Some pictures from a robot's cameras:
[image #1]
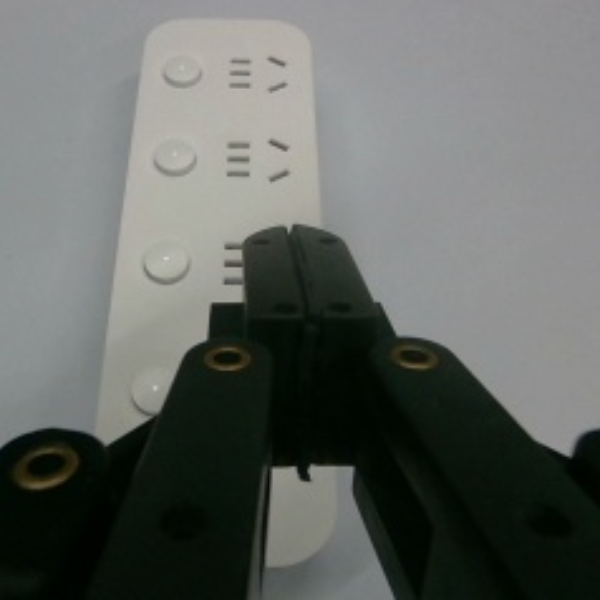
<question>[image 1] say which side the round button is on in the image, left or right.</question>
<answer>left</answer>
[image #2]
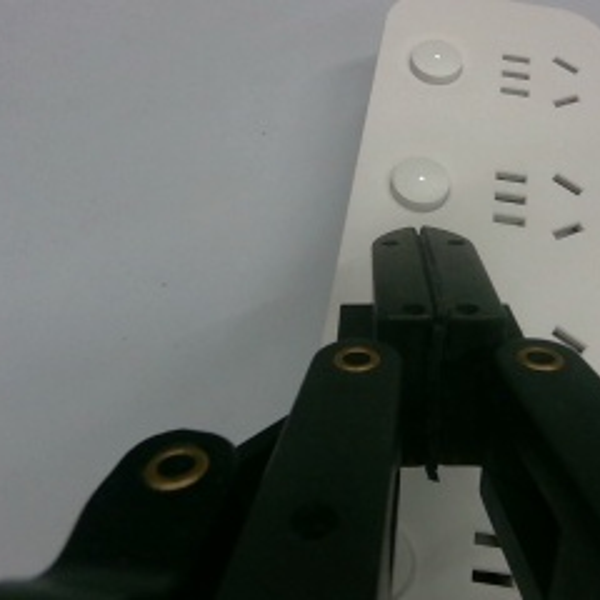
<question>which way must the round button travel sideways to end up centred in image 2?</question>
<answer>left</answer>
